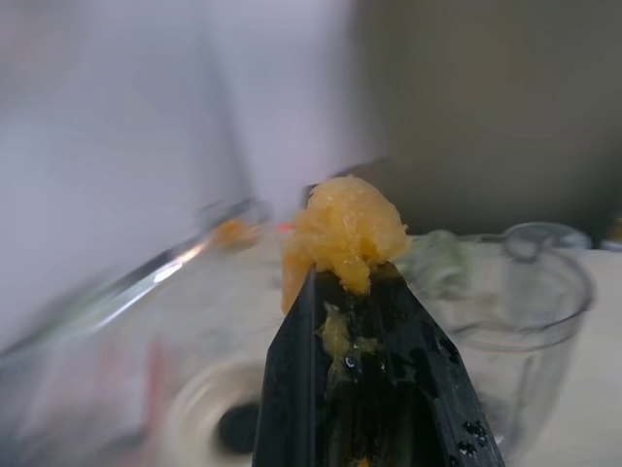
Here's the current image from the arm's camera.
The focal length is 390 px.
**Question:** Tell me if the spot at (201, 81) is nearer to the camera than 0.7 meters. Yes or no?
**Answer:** No.

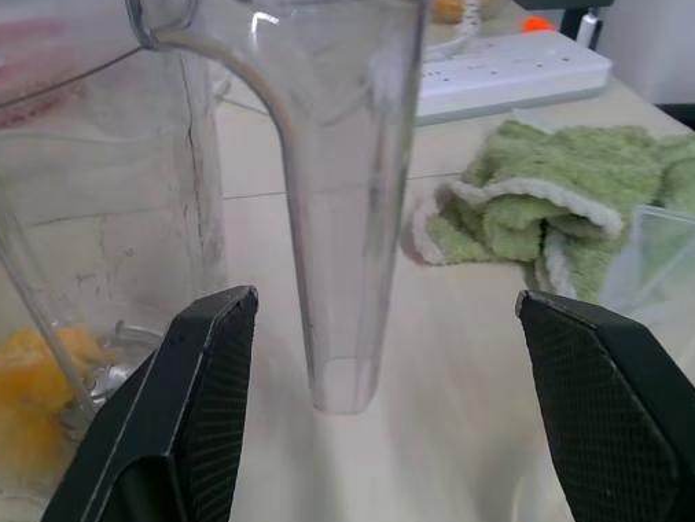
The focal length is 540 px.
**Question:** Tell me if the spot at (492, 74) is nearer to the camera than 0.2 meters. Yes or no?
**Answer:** No.

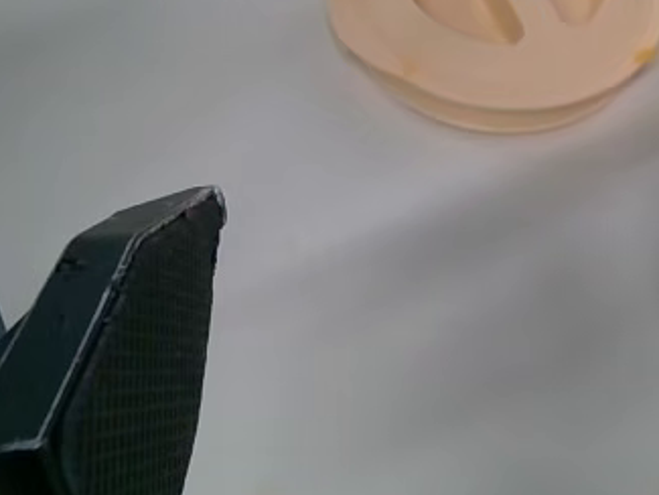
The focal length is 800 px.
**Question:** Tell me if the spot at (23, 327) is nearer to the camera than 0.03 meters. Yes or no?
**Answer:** No.

